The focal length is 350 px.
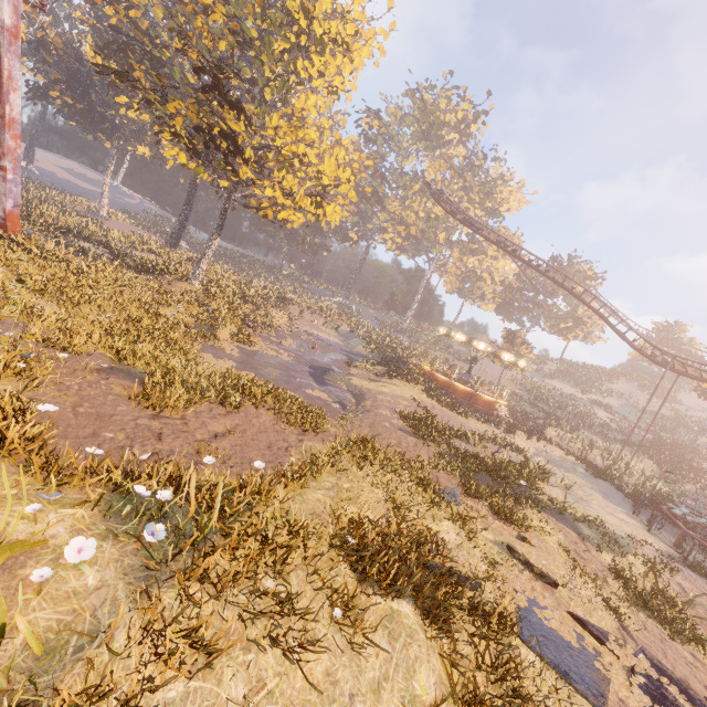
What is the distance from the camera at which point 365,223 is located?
75.9m

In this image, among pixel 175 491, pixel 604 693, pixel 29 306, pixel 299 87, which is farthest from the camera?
pixel 299 87

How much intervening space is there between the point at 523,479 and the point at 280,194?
60.3ft

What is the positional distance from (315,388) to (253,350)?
4.53 metres

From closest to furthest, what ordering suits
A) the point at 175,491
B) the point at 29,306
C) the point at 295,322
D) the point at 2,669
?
the point at 2,669, the point at 175,491, the point at 29,306, the point at 295,322

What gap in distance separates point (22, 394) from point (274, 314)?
28.0m

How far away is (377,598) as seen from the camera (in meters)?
5.22

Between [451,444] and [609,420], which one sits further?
[609,420]

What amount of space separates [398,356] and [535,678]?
32.9 meters

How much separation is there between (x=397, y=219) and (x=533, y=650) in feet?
192

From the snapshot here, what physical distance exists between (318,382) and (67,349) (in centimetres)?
1091

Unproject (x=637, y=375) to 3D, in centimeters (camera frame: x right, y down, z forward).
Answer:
(5497, 416, 6831)

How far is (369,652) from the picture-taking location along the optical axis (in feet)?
15.0

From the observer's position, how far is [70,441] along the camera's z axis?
5.81 meters

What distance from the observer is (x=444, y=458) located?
40.6 ft

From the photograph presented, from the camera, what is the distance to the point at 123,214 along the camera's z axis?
190 ft

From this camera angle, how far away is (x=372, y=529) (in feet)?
20.6

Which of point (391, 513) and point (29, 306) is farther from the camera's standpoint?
point (29, 306)

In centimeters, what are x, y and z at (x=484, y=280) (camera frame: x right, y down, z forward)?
(2386, -1339, 6444)

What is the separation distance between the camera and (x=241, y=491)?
5707 mm

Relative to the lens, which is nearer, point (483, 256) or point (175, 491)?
point (175, 491)

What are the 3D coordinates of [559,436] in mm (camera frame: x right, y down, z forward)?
(18131, 7340, 31109)

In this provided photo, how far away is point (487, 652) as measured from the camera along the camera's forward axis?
5523 millimetres
